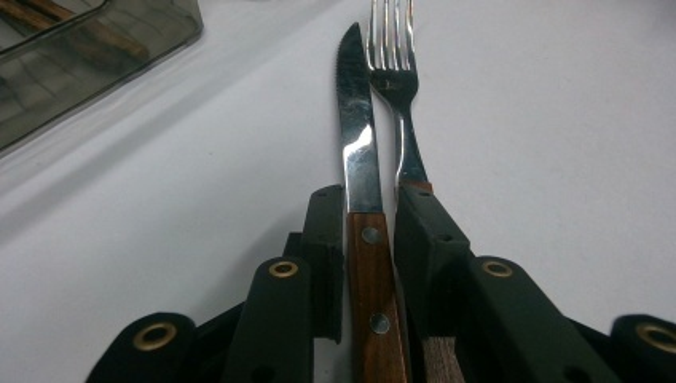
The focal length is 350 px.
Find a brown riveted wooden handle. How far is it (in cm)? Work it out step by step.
Pixel: (381, 355)
Edges: (351, 298), (395, 296)
Size in the image = sqrt((395 - 351)**2 + (298 - 296)**2) = 44 px
Real size ~ 1.1 cm
Distance = focal length * real size / size in the image = 350 * 1.1 / 44 = 8.8 cm
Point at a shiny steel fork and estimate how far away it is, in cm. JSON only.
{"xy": [391, 58], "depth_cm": 16.8}
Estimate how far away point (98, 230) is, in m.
0.116
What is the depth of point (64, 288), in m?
0.107
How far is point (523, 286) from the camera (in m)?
0.063
